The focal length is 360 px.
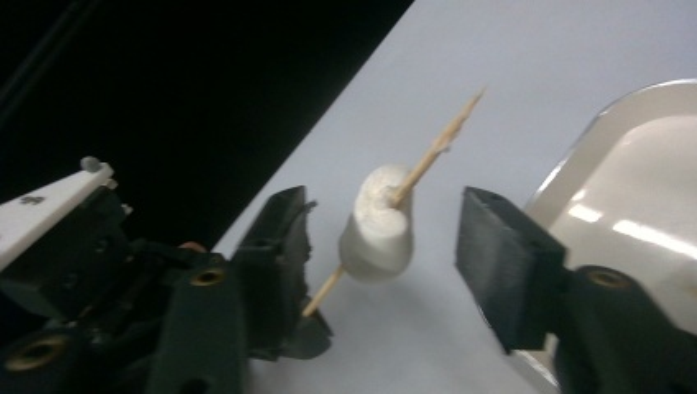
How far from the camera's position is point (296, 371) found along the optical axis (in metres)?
0.265

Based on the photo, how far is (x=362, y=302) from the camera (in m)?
0.258

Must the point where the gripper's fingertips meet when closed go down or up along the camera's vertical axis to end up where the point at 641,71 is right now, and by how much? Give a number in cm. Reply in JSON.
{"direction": "up", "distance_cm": 8.1}

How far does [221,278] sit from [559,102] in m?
0.248

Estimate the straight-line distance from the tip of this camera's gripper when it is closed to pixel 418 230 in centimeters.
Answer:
15.4

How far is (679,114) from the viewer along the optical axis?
179mm

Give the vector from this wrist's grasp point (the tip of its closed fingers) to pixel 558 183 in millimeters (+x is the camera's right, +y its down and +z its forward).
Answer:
(104, -14, 78)

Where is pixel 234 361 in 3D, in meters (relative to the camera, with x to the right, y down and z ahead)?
(-0.016, 0.023, 0.049)

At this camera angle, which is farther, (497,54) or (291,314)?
(497,54)

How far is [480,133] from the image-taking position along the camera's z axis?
270 mm

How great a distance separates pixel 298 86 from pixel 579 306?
35.72 inches

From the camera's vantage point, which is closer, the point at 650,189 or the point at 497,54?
the point at 650,189

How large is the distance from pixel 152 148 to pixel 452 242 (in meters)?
0.827

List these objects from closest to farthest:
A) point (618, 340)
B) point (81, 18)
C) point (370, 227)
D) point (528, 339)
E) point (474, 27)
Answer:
1. point (618, 340)
2. point (528, 339)
3. point (370, 227)
4. point (474, 27)
5. point (81, 18)

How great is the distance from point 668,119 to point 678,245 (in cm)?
7.1

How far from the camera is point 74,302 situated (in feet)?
0.576

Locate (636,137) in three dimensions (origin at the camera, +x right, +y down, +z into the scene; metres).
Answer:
(0.154, -0.032, 0.189)

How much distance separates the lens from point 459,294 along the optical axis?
0.692ft

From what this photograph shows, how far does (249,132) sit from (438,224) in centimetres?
75.1

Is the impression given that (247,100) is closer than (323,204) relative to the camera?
No

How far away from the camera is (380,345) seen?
228mm

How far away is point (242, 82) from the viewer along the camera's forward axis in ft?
2.819

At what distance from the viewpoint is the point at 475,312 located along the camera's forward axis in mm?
198

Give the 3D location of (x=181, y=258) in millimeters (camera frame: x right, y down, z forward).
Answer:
(-102, 38, 219)

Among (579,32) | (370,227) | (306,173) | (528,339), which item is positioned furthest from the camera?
(306,173)

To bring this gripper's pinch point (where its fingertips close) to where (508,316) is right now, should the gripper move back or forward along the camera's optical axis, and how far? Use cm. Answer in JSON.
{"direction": "back", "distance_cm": 3.5}

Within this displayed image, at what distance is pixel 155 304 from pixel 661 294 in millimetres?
244
